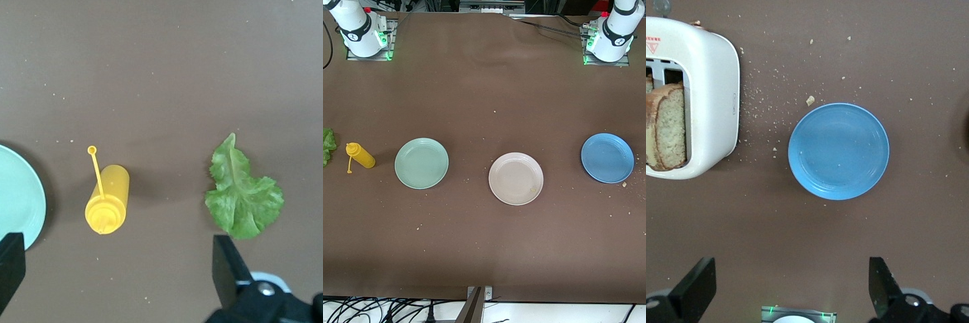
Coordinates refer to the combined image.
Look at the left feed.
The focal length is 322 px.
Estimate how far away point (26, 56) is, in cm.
48.4
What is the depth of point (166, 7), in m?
0.473
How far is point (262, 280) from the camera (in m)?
0.110
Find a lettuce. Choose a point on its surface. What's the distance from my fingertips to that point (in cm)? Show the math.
Where the fingertips would meet: pixel (121, 242), depth ≈ 16.4 cm
Lettuce: pixel (239, 194), depth ≈ 49.9 cm
Ahead = object depth - fingertip depth = 49.9 - 16.4 = 33.5 cm
Right of the fingertips ≈ 16.2 cm
Down from the fingertips ≈ 4.8 cm
Total distance = √(ahead² + right² + down²) = √(33.5² + 16.2² + 4.8²) = 37.5 cm
